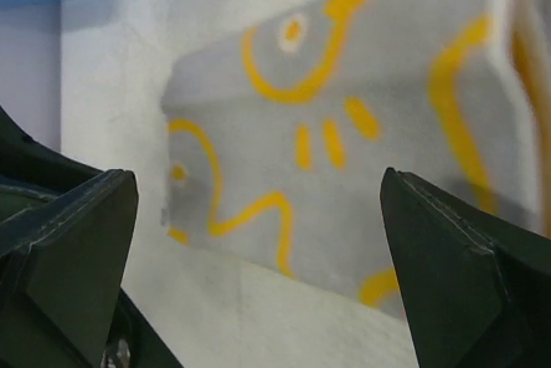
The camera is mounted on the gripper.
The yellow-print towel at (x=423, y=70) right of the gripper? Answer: yes
